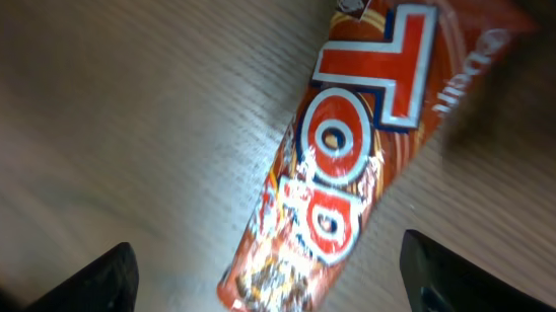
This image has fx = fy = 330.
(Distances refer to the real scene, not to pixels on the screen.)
The straight-line distance between the spot at (87, 277) and the spot at (249, 266) is 8.5 cm.
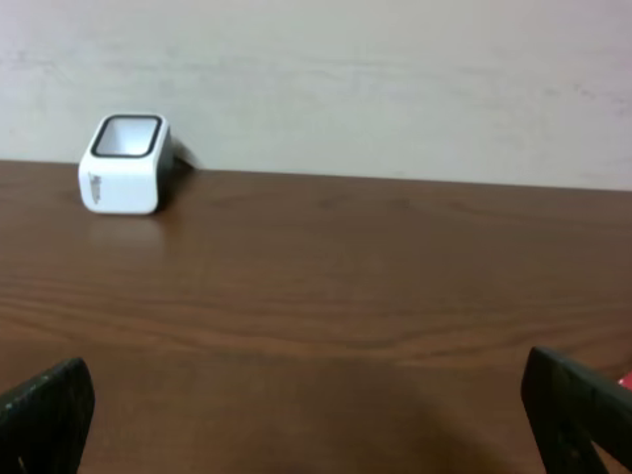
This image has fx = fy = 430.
The straight-line distance between the spot at (607, 37) and the spot at (216, 61) is 48.0 cm.
